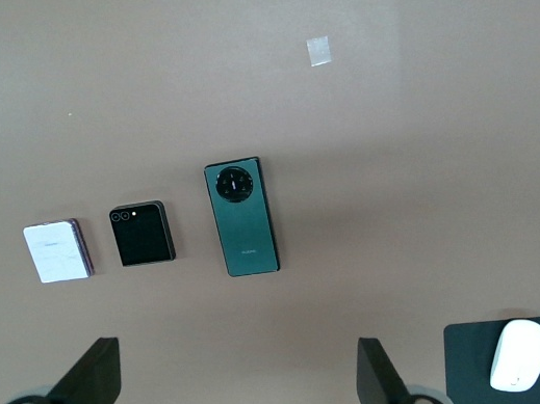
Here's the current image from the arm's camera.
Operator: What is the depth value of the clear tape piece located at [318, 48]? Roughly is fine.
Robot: It's roughly 47 cm from the lens.
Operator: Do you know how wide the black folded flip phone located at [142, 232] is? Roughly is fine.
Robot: The black folded flip phone located at [142, 232]: about 8 cm.
